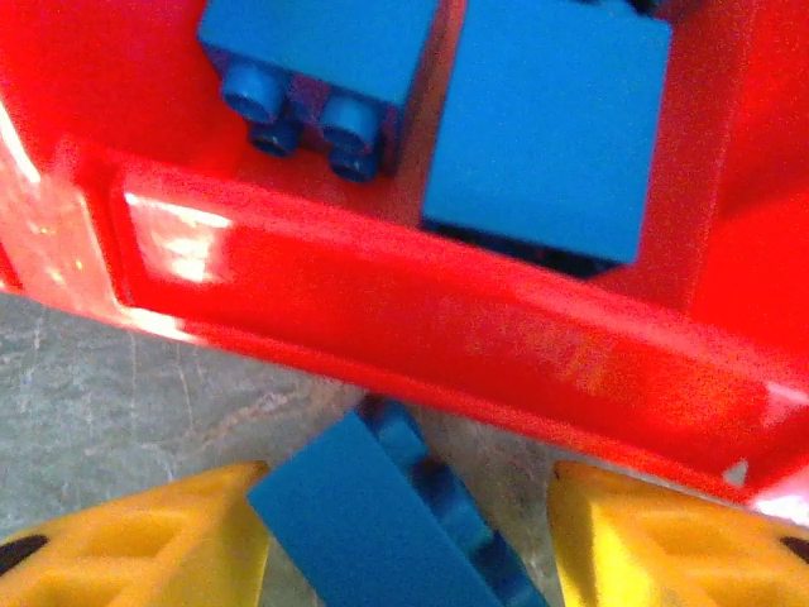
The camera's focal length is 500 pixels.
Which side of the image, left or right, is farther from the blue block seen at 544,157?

left

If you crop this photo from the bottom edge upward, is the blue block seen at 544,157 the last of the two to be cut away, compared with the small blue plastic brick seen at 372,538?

yes

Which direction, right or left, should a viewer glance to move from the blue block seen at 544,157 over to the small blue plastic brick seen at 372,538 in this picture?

left

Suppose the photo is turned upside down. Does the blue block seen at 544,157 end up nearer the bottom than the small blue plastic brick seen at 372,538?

yes

